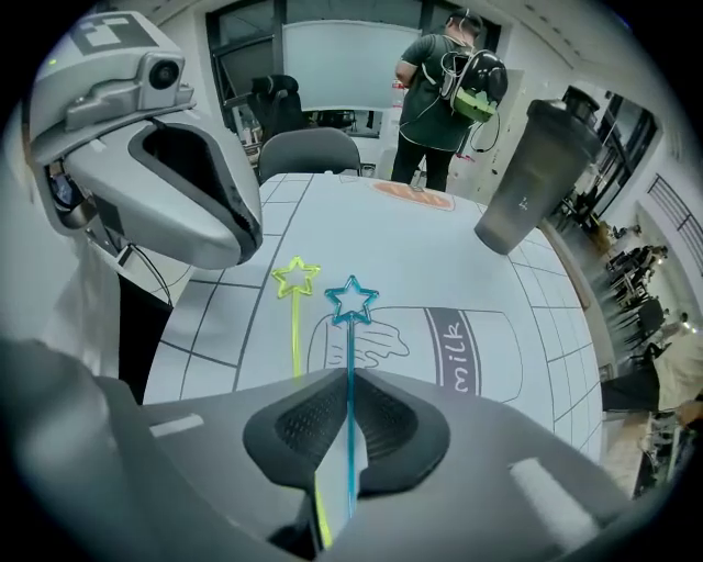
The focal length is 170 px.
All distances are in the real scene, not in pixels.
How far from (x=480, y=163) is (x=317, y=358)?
277.7 centimetres

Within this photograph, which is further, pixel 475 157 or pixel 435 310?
pixel 475 157

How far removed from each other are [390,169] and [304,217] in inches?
83.49

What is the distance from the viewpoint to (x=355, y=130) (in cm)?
184.5

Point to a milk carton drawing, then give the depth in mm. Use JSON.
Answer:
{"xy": [467, 352], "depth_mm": 118}

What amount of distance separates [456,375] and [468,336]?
38 millimetres

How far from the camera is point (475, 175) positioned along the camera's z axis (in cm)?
171.2

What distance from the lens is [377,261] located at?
0.539ft

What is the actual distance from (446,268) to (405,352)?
4.07 inches

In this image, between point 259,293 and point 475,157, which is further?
point 475,157

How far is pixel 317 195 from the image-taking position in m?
0.225

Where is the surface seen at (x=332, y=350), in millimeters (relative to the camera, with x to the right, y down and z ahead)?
(-14, 48, 117)

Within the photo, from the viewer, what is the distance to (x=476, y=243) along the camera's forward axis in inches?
7.54

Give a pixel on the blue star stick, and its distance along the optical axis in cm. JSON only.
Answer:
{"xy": [353, 340], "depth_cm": 12.2}

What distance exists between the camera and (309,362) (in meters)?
0.111

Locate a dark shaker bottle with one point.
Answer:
(525, 177)

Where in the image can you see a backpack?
(446, 82)

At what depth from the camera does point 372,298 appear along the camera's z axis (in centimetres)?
14.3

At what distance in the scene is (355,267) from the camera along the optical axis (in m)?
0.159

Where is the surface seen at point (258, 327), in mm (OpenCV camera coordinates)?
(-75, 34, 122)

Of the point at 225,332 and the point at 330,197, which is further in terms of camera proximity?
the point at 330,197

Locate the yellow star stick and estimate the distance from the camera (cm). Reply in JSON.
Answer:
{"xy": [296, 336], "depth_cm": 12.1}
